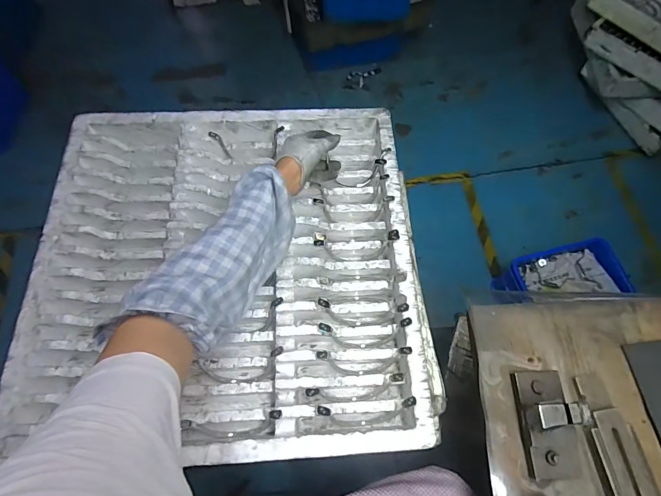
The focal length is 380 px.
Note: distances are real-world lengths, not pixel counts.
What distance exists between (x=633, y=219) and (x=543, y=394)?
145.9 cm

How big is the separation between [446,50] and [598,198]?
3.647 ft

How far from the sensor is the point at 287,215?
1.576ft

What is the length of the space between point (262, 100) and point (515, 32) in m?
1.527

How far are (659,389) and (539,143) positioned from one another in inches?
58.24

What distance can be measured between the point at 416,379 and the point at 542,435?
0.174 m

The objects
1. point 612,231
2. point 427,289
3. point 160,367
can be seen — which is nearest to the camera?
point 160,367

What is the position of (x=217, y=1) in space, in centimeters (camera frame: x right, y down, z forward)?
(-63.7, -139.4, 215.8)

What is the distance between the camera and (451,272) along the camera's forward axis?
1.374 m

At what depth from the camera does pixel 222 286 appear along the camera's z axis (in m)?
0.396

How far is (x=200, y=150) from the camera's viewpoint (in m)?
0.662

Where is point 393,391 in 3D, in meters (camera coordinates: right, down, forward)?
(0.093, 0.211, 0.555)

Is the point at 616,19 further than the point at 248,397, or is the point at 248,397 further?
the point at 616,19

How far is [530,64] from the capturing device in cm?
196.0

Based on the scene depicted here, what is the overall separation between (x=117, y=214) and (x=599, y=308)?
0.784 m

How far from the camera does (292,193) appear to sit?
0.536m

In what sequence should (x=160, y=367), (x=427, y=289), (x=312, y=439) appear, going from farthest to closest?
(x=427, y=289)
(x=312, y=439)
(x=160, y=367)

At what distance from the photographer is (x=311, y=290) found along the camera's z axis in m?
0.561

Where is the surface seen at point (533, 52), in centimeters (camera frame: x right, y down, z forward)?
(113.5, -109.4, 206.9)

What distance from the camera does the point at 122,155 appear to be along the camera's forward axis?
67.9 centimetres

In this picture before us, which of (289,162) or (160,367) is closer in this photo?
(160,367)

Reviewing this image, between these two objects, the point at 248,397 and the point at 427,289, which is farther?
the point at 427,289

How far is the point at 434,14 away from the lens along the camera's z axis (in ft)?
6.806
